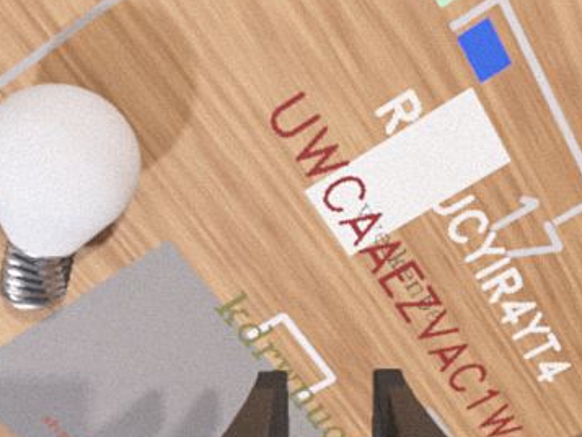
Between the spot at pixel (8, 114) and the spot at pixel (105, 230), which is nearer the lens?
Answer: The spot at pixel (8, 114), by the look of it.
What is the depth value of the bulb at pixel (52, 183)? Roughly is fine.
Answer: Looks like 22 cm.
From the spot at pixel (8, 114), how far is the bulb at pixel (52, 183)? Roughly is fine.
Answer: They're about 3 cm apart.
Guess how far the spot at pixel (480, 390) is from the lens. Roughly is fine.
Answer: 32 cm from the camera.
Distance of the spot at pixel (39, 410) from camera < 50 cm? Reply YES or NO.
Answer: YES
